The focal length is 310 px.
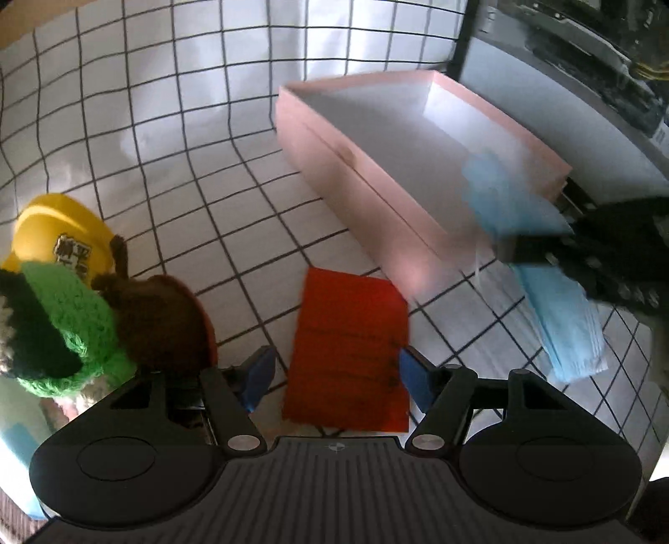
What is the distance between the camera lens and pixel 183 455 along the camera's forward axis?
0.168ft

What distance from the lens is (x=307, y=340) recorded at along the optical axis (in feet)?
0.57

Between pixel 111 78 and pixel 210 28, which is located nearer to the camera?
pixel 111 78

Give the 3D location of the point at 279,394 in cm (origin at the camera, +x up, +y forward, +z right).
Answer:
(-6.2, 15.6, -3.1)

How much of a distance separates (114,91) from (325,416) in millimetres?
294

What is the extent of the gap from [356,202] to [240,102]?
0.539 ft

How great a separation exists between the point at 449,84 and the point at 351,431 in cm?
32.7

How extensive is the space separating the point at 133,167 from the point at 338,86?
0.656ft

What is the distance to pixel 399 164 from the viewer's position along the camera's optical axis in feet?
0.88

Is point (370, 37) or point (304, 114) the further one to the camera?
point (370, 37)

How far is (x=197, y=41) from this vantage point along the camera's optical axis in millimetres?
196

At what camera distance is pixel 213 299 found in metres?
0.18

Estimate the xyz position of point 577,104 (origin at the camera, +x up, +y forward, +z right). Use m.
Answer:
(0.165, 0.195, 0.228)

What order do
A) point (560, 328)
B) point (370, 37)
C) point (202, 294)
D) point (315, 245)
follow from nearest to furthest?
point (560, 328)
point (202, 294)
point (315, 245)
point (370, 37)

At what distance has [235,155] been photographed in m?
0.26

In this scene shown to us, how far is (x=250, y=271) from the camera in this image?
196 millimetres

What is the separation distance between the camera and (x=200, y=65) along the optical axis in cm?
21.0
